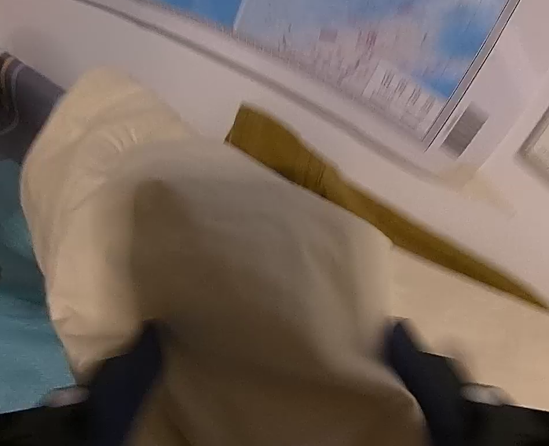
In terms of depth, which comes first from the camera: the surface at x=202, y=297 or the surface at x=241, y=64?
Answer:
The surface at x=202, y=297.
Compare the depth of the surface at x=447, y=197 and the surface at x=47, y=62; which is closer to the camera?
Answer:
The surface at x=447, y=197.
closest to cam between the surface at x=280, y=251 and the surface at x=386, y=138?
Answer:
The surface at x=280, y=251.
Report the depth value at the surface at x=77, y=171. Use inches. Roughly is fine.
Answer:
6 in.
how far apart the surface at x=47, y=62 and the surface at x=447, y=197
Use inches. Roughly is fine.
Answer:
14 in.
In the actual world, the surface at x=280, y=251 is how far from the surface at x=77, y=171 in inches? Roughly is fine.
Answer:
4 in.
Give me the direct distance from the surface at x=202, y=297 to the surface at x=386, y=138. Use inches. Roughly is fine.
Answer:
5 in.
